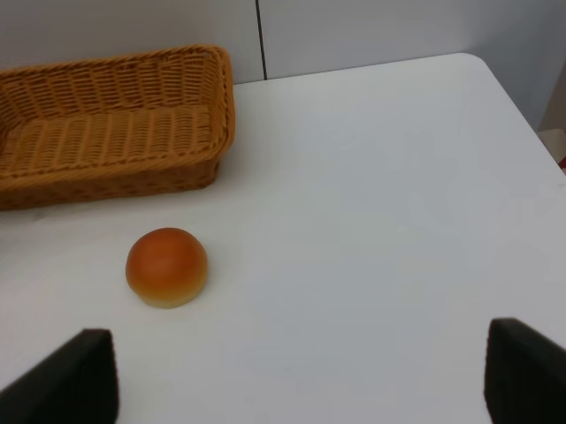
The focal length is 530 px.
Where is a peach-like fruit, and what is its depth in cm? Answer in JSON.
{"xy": [166, 267], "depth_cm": 42.2}
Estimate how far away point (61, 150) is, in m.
0.589
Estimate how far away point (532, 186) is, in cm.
50.6
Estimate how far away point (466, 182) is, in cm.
51.8
